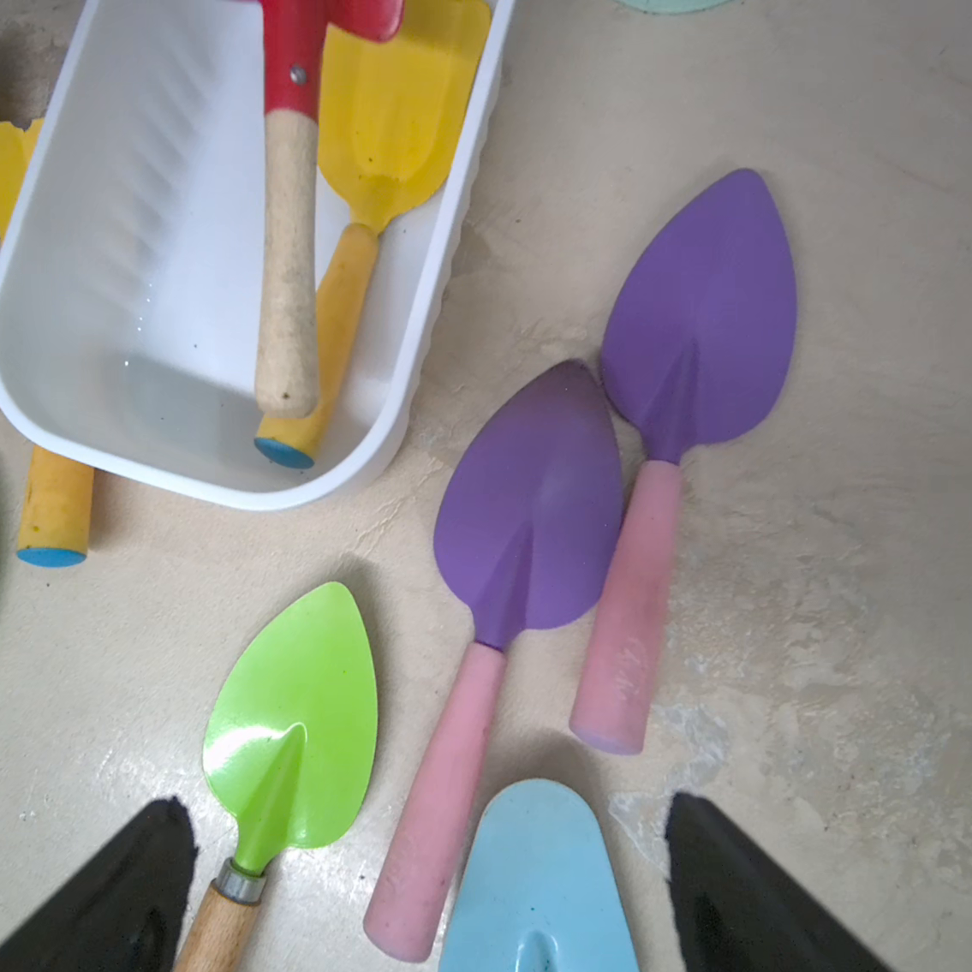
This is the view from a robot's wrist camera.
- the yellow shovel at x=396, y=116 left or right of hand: left
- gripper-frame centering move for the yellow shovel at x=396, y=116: 15 mm left, 119 mm up
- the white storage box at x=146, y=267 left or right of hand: left
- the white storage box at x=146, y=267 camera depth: 282 mm
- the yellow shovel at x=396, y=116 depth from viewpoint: 266 mm
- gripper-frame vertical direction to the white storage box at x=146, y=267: up
